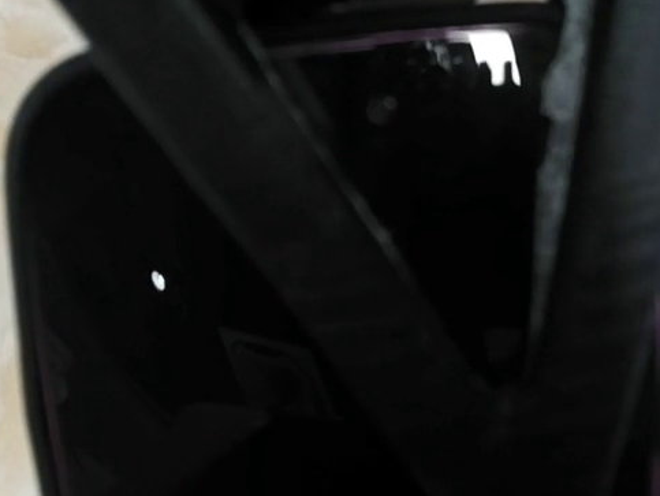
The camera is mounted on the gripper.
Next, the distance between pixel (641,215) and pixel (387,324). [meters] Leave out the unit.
0.024

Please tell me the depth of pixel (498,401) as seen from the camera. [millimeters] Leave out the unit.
62

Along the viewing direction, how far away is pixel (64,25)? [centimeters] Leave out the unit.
22.0

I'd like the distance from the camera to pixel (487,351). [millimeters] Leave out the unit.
66

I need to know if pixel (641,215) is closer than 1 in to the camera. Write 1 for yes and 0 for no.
0

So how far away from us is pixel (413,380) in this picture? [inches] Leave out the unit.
2.5

